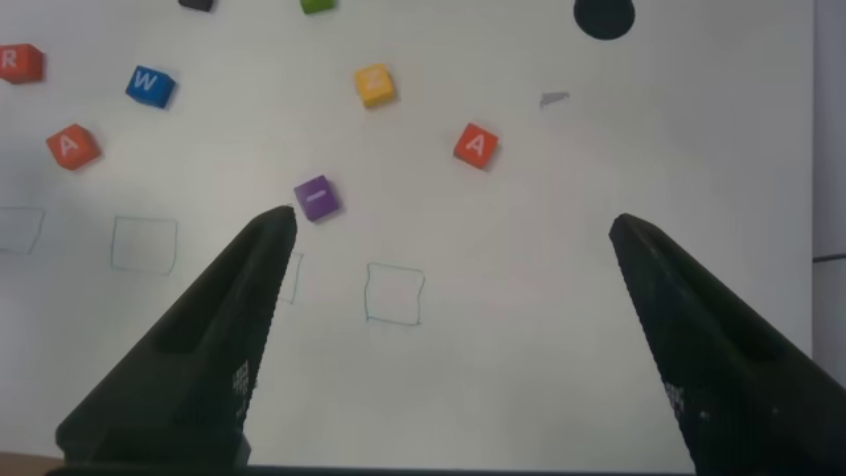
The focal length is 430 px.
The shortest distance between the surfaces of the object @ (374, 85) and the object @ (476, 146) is 2.8 inches.
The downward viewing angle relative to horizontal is 81 deg.
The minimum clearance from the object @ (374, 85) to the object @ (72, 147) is 9.5 inches.
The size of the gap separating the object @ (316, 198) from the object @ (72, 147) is 7.4 inches.
